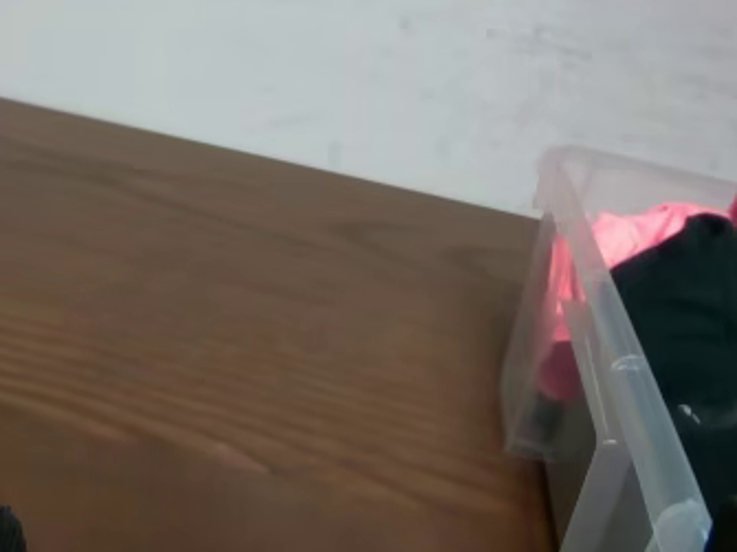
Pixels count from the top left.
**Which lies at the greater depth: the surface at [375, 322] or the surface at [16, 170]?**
The surface at [16, 170] is further.

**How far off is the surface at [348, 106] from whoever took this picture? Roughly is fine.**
Maybe 0.58 meters.

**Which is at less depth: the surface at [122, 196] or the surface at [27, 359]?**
Closer: the surface at [27, 359]

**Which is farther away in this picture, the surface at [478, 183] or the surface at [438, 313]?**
The surface at [478, 183] is farther.

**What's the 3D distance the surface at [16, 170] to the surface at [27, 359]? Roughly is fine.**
About 0.21 meters apart.

